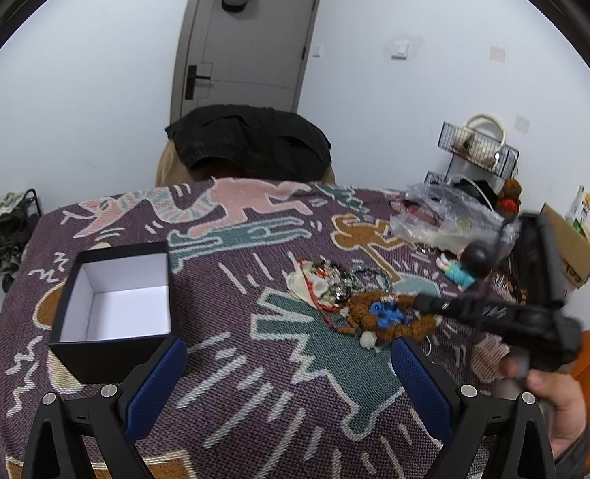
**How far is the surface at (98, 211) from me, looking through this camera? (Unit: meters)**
0.331 meters

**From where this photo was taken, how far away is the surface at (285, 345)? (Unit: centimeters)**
21.4 centimeters

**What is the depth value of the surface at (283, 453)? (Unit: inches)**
5.1 inches

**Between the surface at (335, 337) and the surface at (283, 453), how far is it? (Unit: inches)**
5.0 inches

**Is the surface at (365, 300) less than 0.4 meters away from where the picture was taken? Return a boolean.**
true

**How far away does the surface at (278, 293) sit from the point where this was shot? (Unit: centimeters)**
27.3 centimeters

